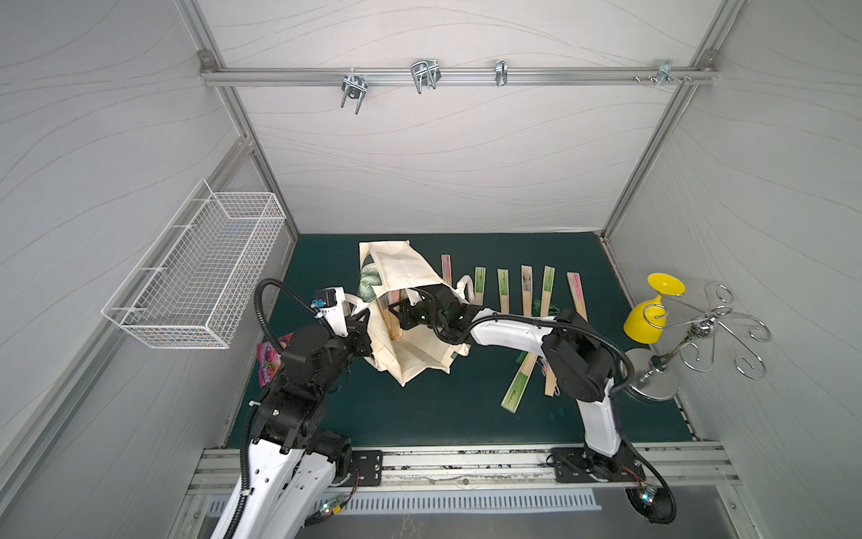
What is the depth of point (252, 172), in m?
1.007
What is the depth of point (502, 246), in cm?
122.5
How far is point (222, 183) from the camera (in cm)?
81.1
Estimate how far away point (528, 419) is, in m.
0.831
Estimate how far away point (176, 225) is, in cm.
70.3
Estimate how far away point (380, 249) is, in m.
0.863
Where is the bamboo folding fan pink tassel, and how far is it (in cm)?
(525, 271), 112.5 cm
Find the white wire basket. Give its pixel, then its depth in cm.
(199, 285), 70.0 cm
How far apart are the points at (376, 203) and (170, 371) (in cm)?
73.0
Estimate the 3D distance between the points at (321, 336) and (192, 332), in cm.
24.0
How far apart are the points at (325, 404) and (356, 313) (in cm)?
18.3
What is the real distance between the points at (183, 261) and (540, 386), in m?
0.892
